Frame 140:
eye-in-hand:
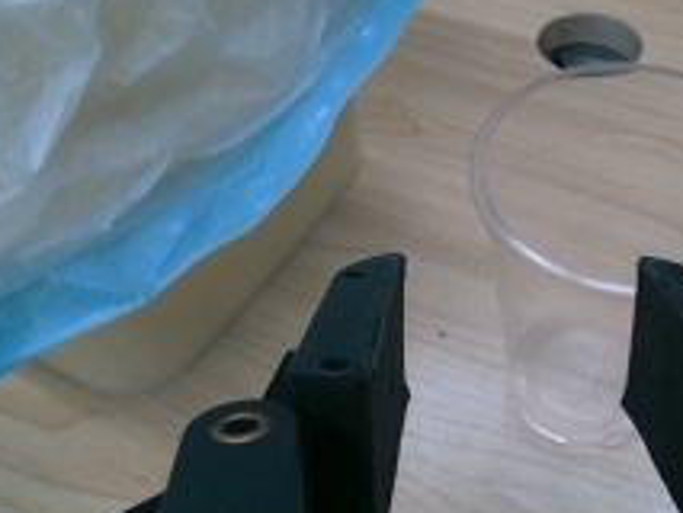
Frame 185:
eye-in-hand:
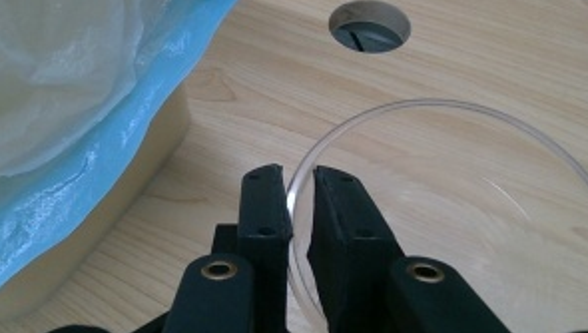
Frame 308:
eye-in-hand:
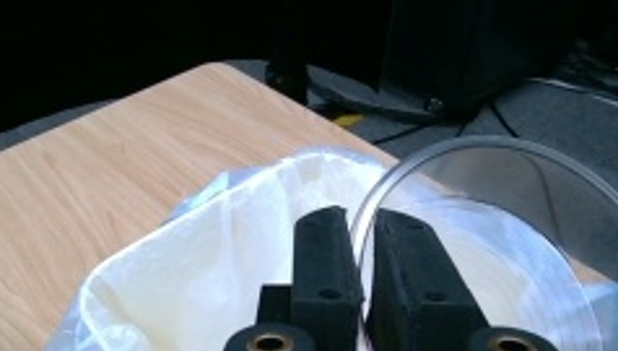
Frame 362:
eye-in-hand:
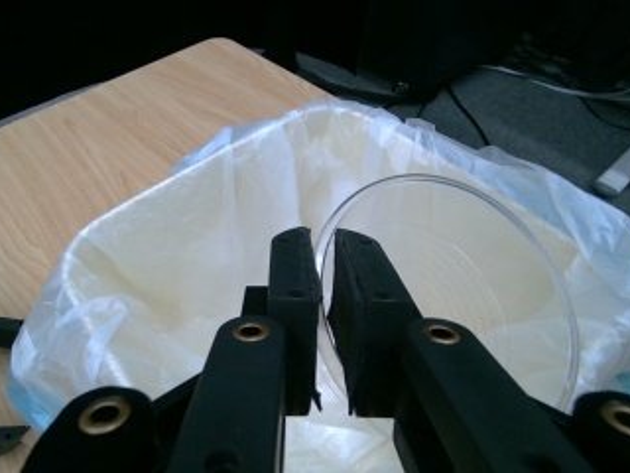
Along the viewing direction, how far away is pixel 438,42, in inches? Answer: approx. 56.3 in
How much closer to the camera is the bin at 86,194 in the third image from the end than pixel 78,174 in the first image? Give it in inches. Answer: 1.3 in
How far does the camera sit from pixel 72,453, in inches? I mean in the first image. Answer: approx. 9.0 in
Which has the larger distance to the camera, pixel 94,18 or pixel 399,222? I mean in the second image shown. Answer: pixel 399,222
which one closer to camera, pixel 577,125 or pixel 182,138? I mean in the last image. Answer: pixel 182,138
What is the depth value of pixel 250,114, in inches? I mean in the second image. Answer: approx. 9.1 in
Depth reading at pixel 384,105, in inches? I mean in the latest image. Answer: approx. 62.4 in
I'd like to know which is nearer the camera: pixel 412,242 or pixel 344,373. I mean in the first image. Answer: pixel 344,373
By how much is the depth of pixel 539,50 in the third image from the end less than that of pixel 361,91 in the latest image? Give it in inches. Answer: 51.1 in
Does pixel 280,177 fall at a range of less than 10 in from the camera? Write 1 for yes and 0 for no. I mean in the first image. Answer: 1
